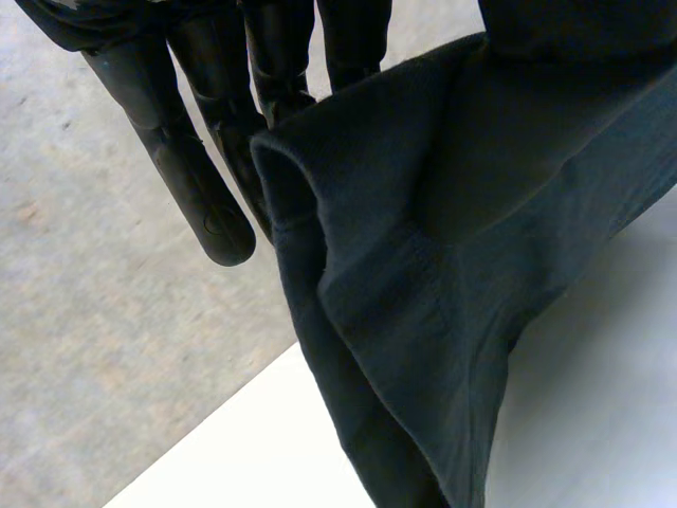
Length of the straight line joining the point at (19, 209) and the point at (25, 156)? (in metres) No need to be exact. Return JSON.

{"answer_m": 0.08}

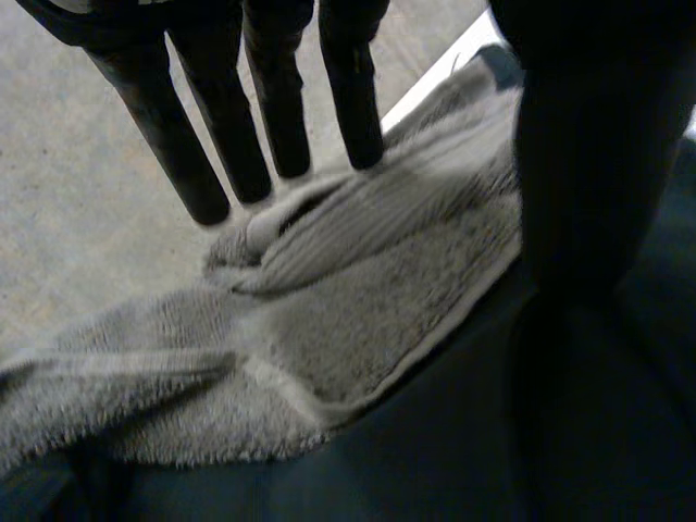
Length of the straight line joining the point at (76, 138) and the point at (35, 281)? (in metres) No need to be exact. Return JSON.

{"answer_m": 0.15}

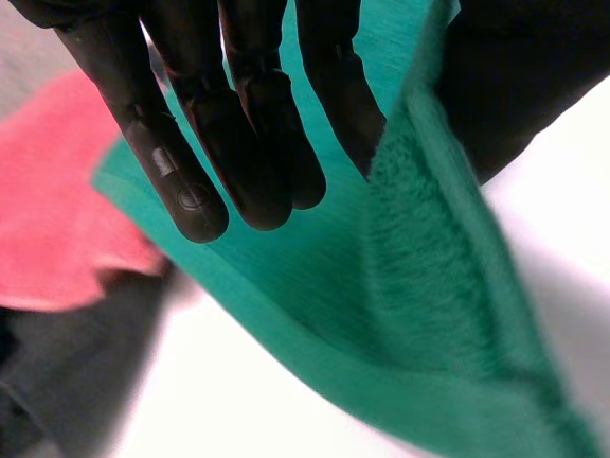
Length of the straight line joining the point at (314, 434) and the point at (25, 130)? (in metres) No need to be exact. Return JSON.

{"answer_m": 0.41}

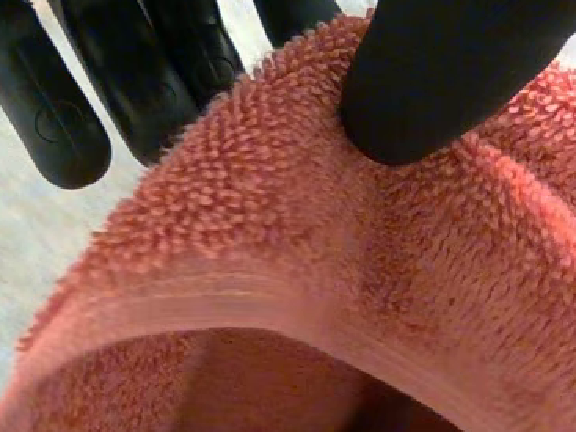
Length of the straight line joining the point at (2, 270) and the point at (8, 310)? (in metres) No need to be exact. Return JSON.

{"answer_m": 0.03}

